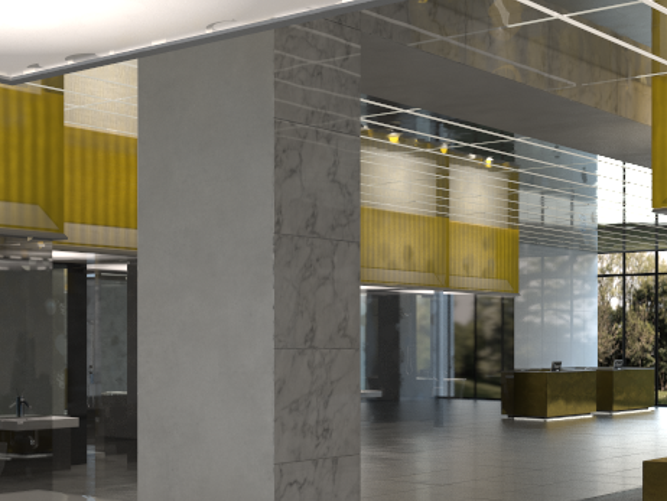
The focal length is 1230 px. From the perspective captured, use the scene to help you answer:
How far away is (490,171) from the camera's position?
86.3 ft

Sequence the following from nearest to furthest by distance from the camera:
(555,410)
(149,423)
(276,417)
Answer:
(276,417) < (149,423) < (555,410)

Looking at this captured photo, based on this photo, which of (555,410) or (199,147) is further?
(555,410)

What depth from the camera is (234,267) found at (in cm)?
1105

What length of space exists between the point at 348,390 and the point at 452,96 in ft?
16.5

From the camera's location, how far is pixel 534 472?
77.8 ft

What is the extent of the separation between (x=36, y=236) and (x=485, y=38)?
6493 millimetres

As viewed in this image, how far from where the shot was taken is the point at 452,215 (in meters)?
35.4

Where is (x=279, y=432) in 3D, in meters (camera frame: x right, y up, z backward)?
(-0.48, -1.58, -10.76)

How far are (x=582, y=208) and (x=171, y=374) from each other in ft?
78.9

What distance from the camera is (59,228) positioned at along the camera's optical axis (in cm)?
1704

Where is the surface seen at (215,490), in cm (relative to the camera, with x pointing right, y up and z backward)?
(-106, -216, -1102)

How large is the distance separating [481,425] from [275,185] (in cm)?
2719

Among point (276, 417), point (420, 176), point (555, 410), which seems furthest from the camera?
point (555, 410)

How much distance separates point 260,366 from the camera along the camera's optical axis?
1082cm

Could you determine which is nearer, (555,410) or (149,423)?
(149,423)

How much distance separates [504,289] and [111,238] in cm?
2112

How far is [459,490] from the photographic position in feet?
67.8

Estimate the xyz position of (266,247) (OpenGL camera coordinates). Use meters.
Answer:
(-0.59, 0.02, -10.87)

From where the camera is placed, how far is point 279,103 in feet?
36.0

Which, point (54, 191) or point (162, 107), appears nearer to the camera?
point (162, 107)

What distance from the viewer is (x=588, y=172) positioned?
27.0 meters

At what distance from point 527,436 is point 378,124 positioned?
1467cm
